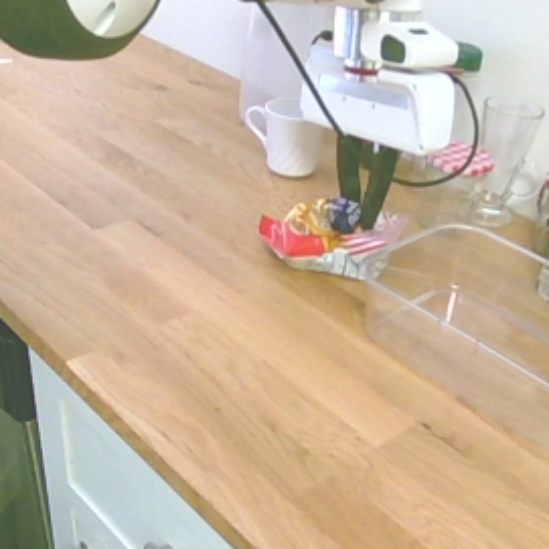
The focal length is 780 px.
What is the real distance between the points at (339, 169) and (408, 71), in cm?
15.6
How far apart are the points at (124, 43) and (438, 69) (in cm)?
45.5
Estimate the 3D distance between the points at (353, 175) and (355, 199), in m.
0.029
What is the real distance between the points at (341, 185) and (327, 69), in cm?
12.1
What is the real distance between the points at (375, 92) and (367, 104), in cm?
1.5
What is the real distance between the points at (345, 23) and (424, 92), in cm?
10.8
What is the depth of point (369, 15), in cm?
73.8
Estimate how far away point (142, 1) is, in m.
0.355
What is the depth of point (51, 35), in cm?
33.9
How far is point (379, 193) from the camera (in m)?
0.835
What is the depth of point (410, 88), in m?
0.737
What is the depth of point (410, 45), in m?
0.719
